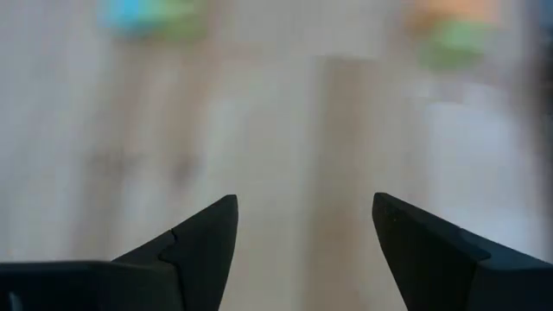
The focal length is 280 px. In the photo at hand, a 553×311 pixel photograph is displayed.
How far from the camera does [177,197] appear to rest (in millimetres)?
206

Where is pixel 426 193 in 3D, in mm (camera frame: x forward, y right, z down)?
(240, 127, 30)

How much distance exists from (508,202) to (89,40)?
383 mm

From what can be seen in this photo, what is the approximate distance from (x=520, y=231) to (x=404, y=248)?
0.25m

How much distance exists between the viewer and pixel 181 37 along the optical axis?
23.0 cm

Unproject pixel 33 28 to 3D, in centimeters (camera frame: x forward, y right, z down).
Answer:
(21.1, -18.7, -9.9)

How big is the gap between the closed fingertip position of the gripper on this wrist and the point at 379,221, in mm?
28

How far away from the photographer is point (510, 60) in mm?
285

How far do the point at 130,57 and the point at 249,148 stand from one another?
0.12 metres

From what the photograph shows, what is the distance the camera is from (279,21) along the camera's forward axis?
0.815 feet

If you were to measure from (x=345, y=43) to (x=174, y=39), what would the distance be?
0.15 meters

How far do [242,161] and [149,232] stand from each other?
3.28 inches

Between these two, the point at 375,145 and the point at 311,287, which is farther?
the point at 375,145

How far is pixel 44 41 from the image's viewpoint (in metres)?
0.21

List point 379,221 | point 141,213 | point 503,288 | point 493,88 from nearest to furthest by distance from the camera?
1. point 503,288
2. point 379,221
3. point 141,213
4. point 493,88

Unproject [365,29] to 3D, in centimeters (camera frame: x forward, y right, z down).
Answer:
(26.2, 8.1, -12.1)

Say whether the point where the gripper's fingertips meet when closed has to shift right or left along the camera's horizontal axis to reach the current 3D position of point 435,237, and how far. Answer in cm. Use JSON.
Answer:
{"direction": "right", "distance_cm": 2.9}

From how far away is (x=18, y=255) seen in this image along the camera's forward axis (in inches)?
7.19

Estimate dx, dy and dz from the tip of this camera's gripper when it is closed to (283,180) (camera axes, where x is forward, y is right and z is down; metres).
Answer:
(0.112, -0.006, -0.002)

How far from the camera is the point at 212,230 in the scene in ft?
0.26

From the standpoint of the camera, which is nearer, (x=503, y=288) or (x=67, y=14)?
(x=503, y=288)

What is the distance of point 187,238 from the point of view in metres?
0.07

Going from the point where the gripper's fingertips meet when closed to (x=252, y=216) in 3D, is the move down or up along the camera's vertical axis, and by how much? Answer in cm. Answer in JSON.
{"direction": "down", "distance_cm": 2.5}

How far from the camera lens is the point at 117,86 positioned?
0.702 ft

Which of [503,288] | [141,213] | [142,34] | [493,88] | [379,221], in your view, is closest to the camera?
[503,288]

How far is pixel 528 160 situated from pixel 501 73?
89 millimetres

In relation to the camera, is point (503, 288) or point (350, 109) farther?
point (350, 109)
